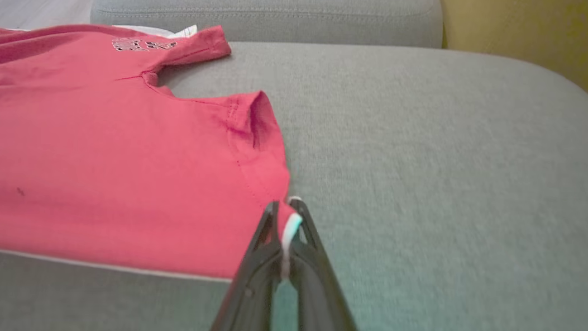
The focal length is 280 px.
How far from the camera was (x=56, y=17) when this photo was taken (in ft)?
3.417

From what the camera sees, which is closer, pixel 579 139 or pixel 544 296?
pixel 544 296

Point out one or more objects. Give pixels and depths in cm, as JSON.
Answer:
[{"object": "garment", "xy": [92, 148], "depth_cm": 17.5}]

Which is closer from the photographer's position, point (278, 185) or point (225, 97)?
point (278, 185)

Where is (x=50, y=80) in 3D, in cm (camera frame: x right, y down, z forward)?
(-19.6, -6.9, 21.3)

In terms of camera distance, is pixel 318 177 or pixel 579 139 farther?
pixel 579 139

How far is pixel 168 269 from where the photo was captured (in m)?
0.141

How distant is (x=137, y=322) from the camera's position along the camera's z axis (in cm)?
13.2

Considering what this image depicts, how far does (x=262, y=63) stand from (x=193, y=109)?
0.097 meters

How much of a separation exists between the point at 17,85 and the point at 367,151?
27.7 centimetres

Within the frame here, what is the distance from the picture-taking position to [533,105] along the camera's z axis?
25.0 cm

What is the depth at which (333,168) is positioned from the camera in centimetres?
19.0

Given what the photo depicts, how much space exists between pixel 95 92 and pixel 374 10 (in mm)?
359

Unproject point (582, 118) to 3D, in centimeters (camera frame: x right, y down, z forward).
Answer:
(25.8, -4.3, 25.0)

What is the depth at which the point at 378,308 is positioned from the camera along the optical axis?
0.141 meters

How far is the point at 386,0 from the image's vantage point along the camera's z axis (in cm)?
40.0

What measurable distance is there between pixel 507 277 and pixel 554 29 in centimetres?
35.6

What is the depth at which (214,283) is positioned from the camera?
0.141 metres
